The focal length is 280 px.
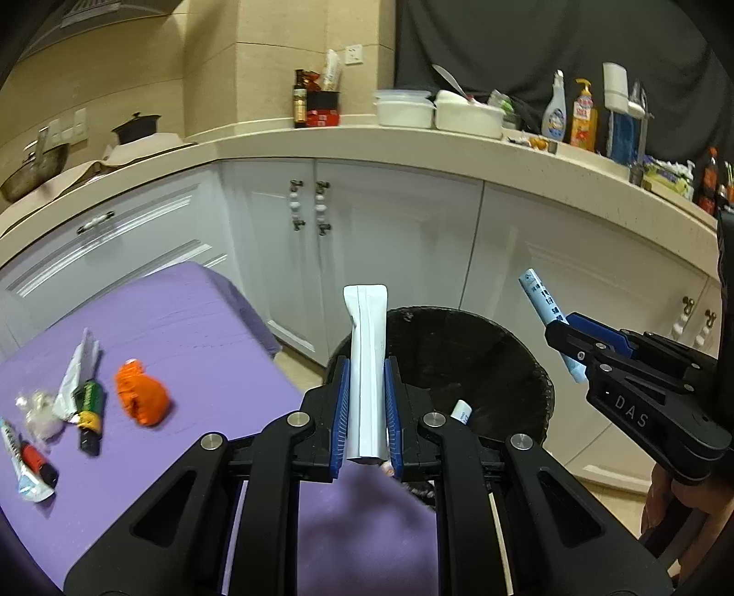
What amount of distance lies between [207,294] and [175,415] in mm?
178

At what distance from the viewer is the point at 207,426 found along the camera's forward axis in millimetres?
170

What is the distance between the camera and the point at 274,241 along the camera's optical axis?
2.393 ft

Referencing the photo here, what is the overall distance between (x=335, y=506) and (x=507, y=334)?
31.8cm

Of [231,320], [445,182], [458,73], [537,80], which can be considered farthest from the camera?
[458,73]

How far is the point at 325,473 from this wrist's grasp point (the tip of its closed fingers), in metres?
0.068

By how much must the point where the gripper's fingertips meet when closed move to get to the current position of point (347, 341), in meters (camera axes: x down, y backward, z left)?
(0.023, -0.226, 0.028)

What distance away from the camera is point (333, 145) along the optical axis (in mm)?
458

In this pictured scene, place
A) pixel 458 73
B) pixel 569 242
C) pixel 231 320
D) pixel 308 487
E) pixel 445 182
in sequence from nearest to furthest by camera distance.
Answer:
pixel 308 487
pixel 231 320
pixel 569 242
pixel 445 182
pixel 458 73

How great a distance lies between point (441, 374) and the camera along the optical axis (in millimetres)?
449

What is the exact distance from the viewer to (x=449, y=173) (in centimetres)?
39.3

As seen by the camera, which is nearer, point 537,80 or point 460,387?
point 460,387

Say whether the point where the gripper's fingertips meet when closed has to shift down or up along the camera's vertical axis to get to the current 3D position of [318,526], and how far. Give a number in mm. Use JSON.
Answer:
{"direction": "down", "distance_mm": 99}

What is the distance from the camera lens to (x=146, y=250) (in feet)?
1.968

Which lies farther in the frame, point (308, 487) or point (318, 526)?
point (308, 487)

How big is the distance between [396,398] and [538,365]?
30.3cm

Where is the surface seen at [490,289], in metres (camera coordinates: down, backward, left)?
(-0.012, -0.460, -0.209)

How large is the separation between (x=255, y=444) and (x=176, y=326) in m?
0.263

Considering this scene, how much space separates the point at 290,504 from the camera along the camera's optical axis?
1.97 inches

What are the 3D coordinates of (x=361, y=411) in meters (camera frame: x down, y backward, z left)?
(0.045, -0.104, 0.003)

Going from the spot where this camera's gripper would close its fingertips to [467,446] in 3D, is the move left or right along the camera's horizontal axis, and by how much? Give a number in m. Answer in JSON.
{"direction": "right", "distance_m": 0.027}

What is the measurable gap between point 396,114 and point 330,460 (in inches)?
32.82

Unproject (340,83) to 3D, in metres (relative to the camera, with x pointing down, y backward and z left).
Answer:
(-0.882, -0.927, 0.120)

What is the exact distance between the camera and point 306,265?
27.40 inches

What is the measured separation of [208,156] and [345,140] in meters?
0.494

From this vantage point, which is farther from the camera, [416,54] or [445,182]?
[416,54]

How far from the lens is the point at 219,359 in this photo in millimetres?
227
